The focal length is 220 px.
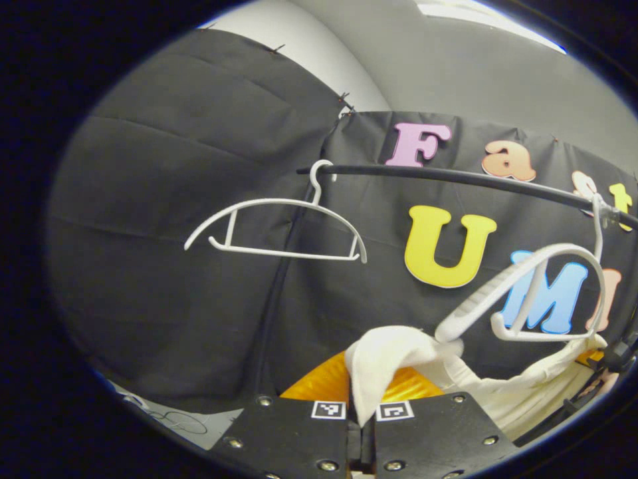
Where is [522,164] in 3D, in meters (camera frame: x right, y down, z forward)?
(0.850, -0.390, 0.540)

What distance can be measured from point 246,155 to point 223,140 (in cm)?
13.8

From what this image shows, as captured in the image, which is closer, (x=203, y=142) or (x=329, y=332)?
(x=203, y=142)

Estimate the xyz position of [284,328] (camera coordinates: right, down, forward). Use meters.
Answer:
(-0.179, 0.472, 0.926)

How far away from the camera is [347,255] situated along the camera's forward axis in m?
0.863

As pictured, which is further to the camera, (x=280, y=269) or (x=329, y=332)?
(x=280, y=269)

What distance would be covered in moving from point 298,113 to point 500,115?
2.296 meters

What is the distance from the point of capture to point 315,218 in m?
0.984

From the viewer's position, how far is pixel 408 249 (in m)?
0.736

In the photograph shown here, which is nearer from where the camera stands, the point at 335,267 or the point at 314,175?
the point at 314,175

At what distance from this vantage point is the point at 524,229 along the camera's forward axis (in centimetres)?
50.8

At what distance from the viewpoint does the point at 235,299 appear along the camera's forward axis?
86.7 centimetres

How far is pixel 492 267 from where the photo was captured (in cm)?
55.2

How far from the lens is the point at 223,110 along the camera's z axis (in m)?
0.669

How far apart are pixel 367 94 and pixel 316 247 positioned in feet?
6.905

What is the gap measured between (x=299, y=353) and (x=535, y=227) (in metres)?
1.189

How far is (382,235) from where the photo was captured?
2.667 feet
